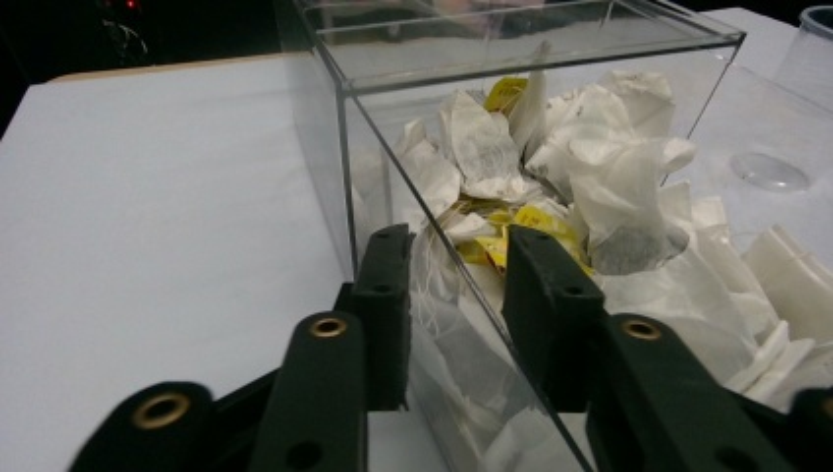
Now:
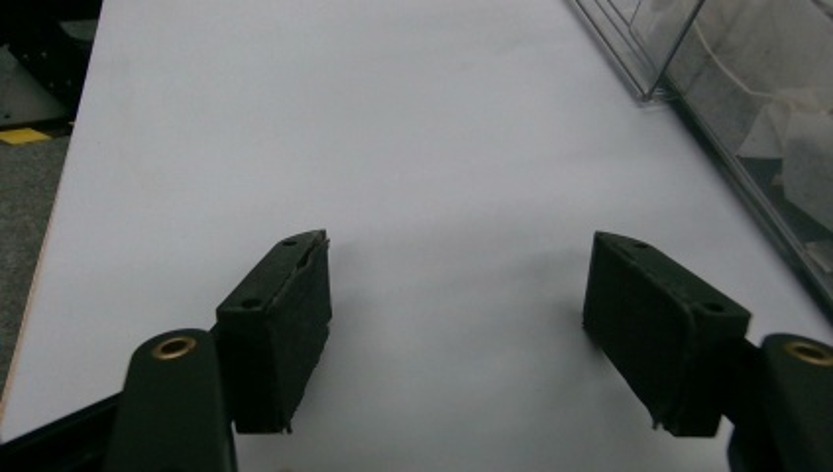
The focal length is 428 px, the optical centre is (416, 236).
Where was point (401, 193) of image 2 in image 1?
hidden
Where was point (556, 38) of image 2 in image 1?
[317, 262]
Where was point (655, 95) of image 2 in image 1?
hidden
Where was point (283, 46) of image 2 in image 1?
[98, 279]
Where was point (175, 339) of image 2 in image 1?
on the gripper
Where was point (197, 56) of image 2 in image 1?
[18, 292]
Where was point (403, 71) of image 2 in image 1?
[190, 299]
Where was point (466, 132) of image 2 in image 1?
[225, 352]
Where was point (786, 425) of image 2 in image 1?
on the gripper
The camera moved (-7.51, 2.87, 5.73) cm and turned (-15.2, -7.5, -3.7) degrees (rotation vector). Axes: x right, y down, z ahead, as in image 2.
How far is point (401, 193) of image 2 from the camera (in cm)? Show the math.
In image 1: hidden, so can't triangulate
Depth by eye ~ 12.9 cm
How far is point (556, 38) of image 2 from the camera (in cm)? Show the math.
In image 1: (317, 262)
Lens distortion: small
Corrected for the turn = (317, 262) rotated by (15.2, 7.5, 3.7) degrees = (376, 143)
Shift in x = 376 - 556 = -180 px
Pixels from centre = 376 - 416 = -40 px
Depth = (focal length * move right - pixels from centre * move ahead) / shift = (428 * (-7.51) - (-40) * 5.73) / (-180) = (-3214.28 - (-229.2)) / (-180) = -2985.08 / (-180) = 16.6 cm
